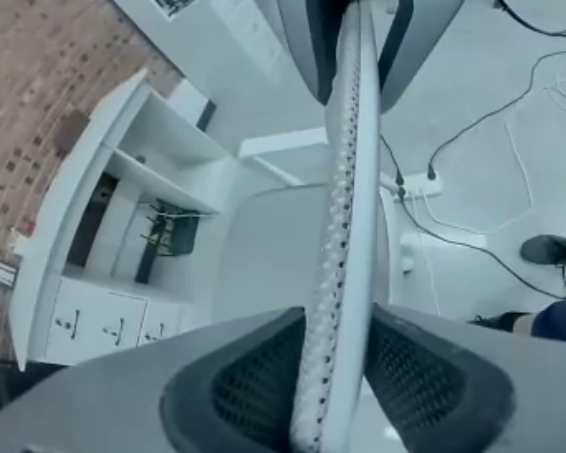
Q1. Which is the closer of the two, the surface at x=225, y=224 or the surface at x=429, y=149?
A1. surface at x=429, y=149

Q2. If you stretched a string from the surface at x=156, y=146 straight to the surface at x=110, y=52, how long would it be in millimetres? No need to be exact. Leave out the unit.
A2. 665

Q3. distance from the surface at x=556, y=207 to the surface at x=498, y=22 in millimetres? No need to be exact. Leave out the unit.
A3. 1220

